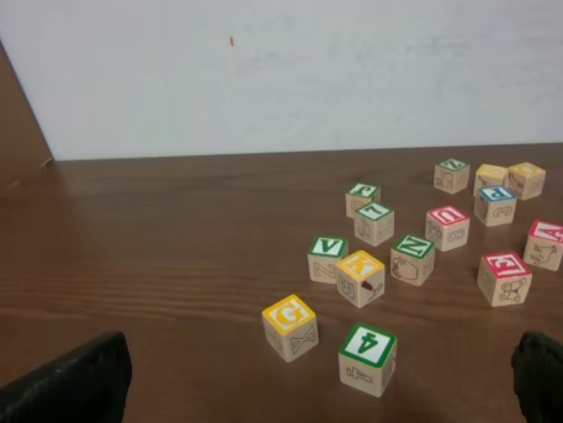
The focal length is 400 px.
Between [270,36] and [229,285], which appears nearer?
[229,285]

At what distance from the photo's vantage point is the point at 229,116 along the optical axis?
0.62 metres

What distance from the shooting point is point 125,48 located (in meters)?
0.60

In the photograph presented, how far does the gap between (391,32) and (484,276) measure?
14.09 inches

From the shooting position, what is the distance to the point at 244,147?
64.7cm

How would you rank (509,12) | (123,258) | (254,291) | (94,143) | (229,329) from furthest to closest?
(94,143), (509,12), (123,258), (254,291), (229,329)

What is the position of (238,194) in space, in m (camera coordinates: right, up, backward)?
(-0.055, 0.022, -0.530)

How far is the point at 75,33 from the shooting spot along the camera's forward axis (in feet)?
1.99

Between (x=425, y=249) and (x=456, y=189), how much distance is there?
16.3 centimetres

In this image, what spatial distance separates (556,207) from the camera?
0.41 m

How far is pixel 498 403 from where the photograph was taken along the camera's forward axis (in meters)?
0.24

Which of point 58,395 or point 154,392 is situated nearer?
point 58,395

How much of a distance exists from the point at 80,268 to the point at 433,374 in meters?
0.36

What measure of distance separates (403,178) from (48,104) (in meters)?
0.57

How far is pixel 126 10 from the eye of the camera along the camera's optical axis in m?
0.58

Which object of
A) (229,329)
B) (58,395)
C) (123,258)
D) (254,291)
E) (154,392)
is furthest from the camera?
(123,258)

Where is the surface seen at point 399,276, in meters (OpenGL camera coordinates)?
(0.105, -0.058, -0.348)

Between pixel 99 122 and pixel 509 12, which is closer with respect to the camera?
pixel 509 12

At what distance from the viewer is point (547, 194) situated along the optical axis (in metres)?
0.43

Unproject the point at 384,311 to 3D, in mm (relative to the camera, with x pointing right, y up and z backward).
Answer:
(85, -81, -320)

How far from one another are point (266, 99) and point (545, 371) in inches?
22.18

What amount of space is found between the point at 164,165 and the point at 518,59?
1.749 ft

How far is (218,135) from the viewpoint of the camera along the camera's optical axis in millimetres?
644
